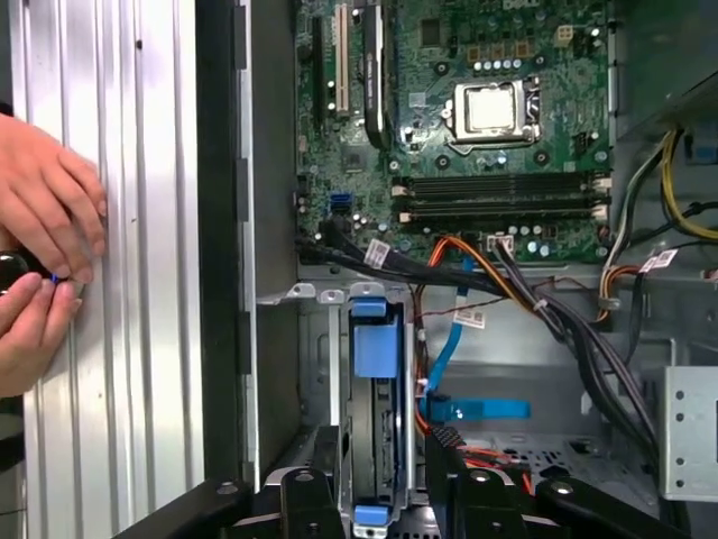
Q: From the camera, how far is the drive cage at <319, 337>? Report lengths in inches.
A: 15
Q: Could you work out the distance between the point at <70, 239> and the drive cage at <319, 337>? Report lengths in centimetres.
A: 24
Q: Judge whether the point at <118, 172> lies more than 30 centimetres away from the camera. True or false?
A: True
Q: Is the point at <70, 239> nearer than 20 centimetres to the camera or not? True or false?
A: False
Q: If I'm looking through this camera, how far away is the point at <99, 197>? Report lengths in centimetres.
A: 41
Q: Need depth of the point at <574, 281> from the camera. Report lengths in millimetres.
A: 343
